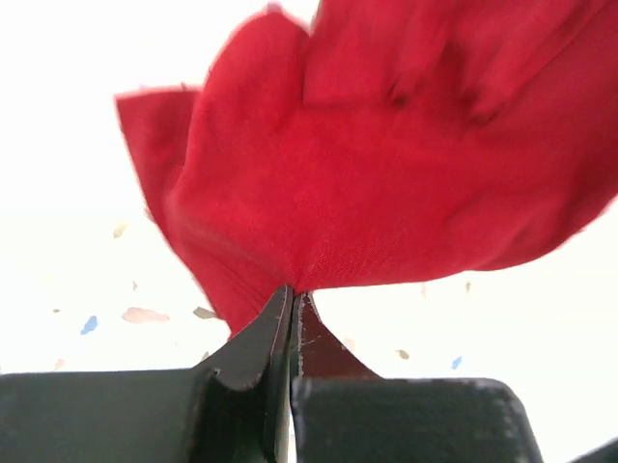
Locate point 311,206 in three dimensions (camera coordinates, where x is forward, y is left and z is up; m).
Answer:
(0.211, 0.002, 0.016)

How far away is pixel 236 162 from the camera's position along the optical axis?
21.4cm

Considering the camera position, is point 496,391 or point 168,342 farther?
point 168,342

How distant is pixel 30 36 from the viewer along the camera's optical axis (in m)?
0.230

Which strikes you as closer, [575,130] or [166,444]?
[166,444]

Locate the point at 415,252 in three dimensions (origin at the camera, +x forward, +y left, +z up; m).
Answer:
(0.223, -0.059, -0.010)

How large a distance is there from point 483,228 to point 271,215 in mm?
129

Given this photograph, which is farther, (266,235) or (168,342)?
(168,342)

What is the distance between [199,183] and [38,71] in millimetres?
130

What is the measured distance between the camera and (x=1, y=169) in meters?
0.228

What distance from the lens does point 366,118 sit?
21.2 centimetres

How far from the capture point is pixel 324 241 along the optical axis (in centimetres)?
21.0

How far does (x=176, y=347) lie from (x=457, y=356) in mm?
215

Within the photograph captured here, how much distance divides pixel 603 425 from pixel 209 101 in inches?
16.64

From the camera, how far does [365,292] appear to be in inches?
11.15

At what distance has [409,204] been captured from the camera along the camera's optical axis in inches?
8.59

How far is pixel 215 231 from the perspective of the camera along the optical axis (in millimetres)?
210

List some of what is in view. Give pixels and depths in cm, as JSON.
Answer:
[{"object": "cloth", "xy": [386, 154], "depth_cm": 21.4}]
